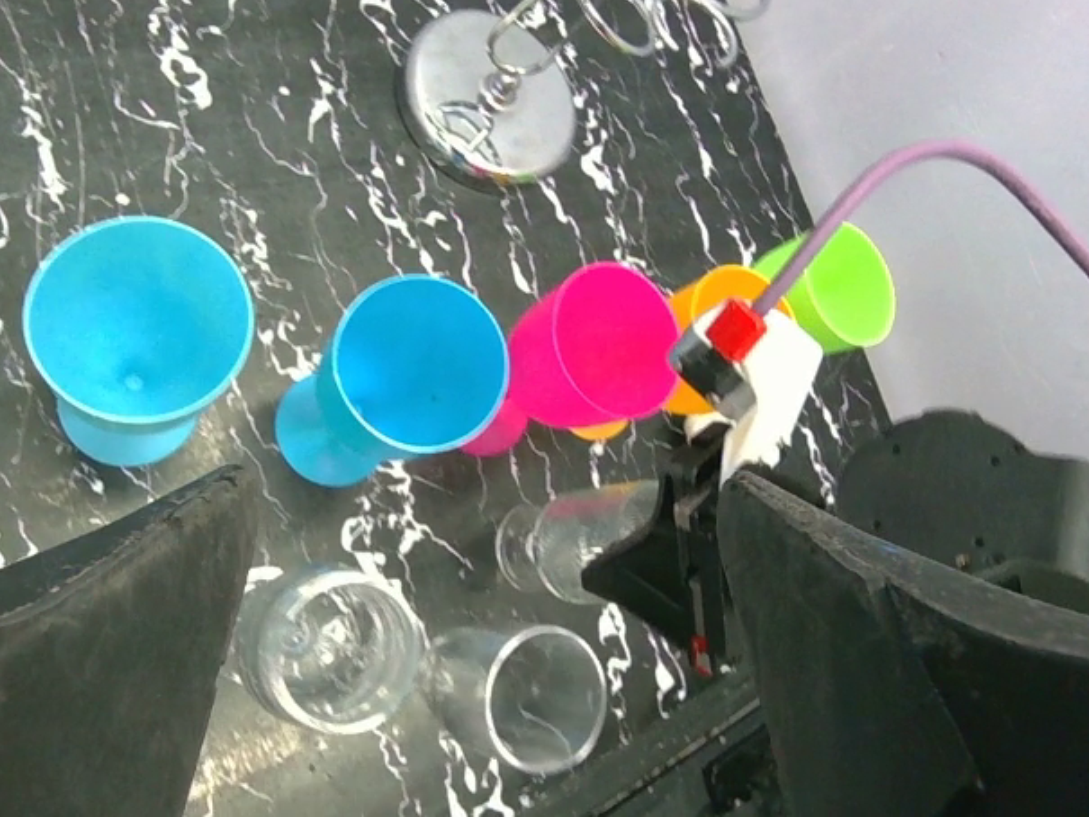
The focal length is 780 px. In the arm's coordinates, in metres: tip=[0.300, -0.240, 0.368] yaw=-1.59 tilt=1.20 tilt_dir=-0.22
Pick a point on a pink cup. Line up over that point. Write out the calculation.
Pink cup: at (598, 332)
Where the gripper would land: (214, 568)
Offset right in the picture ~ 0.185 m
Offset up in the picture ~ 0.136 m
Picture right, in the arm's axes = (cos(yaw), sin(yaw)) = (cos(-1.59), sin(-1.59)) = (-0.019, -1.000)
Picture up, in the arm's axes = (-sin(yaw), cos(yaw)) = (1.000, -0.019)
Move = offset right * picture right + offset up * picture up = 0.185 * (-0.019, -1.000) + 0.136 * (1.000, -0.019) = (0.132, -0.188) m
Target = tip + move = (0.300, -0.240) + (0.132, -0.188) = (0.432, -0.428) m
Length of the move = sqrt(0.132**2 + (-0.188)**2) = 0.230 m
Lined up already (within 0.02 m)? 0.230 >= 0.02, so no
